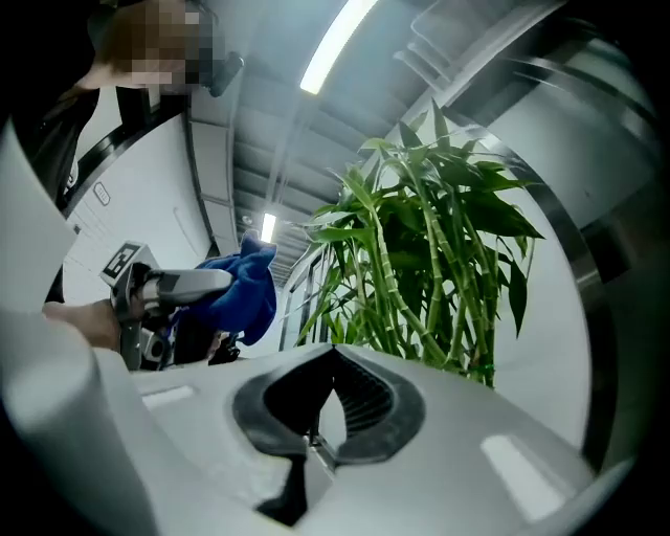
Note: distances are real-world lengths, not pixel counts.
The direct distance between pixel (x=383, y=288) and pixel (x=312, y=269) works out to 277 centimetres.
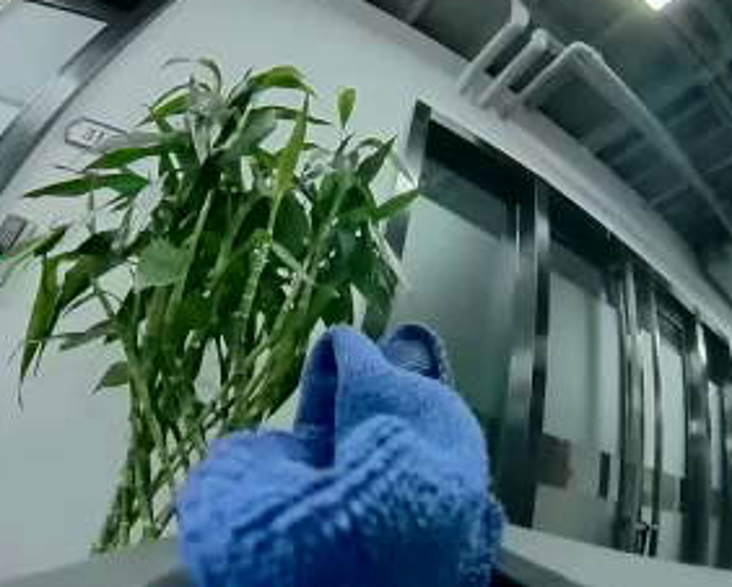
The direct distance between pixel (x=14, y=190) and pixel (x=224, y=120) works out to 84 centimetres.
